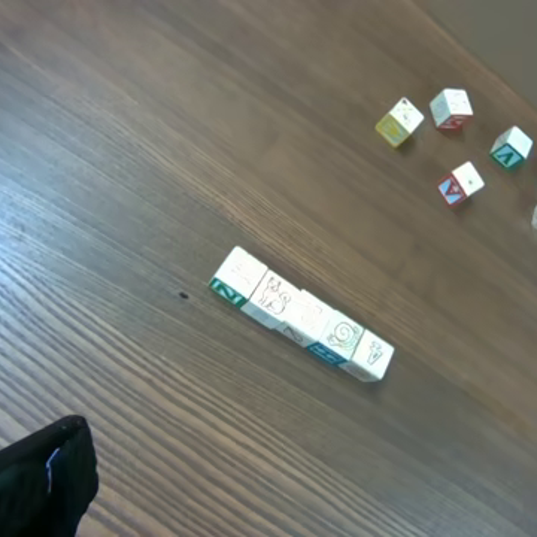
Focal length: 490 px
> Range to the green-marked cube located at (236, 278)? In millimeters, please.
Roughly 349 millimeters
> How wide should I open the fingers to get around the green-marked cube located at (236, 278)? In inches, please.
Roughly 1.1 inches
